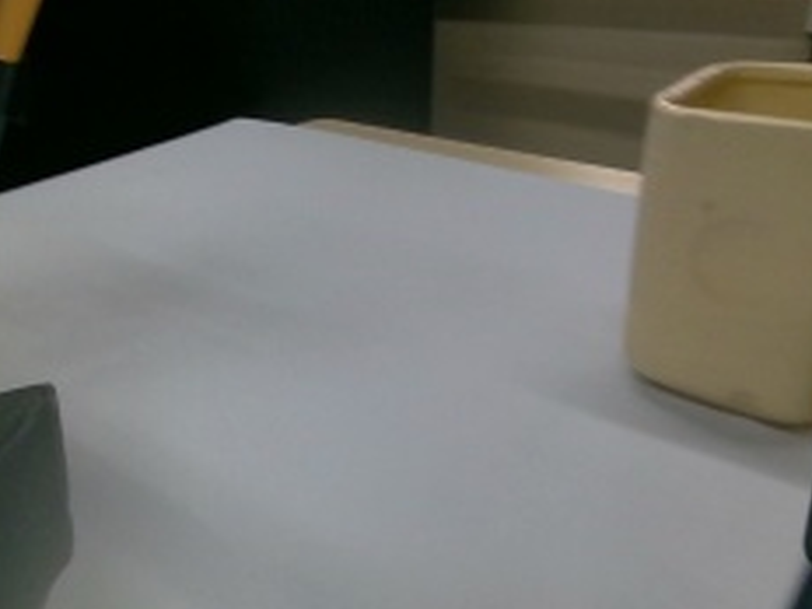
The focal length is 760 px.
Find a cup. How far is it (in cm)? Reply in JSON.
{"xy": [792, 152], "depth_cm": 22.4}
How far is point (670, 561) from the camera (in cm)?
22.5
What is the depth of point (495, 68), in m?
1.68
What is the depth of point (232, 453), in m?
0.28
